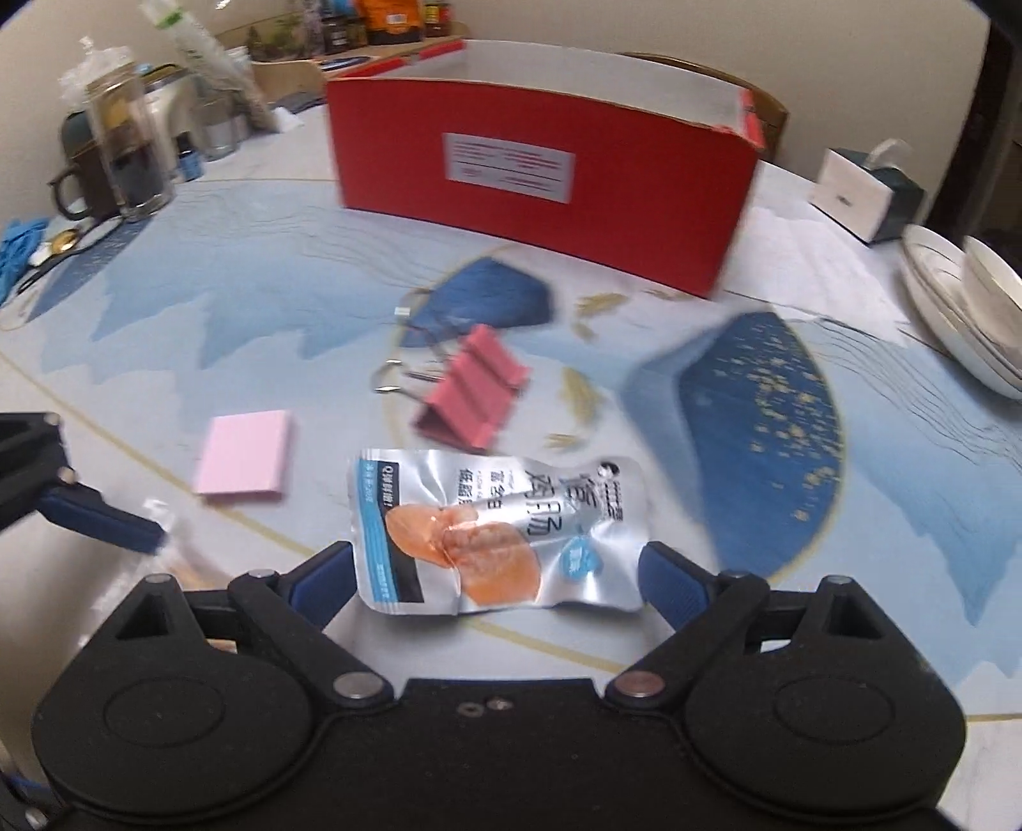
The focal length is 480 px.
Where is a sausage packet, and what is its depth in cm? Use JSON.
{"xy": [452, 532], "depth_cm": 15.0}
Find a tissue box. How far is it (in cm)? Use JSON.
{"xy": [874, 203], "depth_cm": 31.9}
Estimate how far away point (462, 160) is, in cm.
26.1
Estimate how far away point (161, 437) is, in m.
0.203
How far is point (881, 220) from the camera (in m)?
0.323
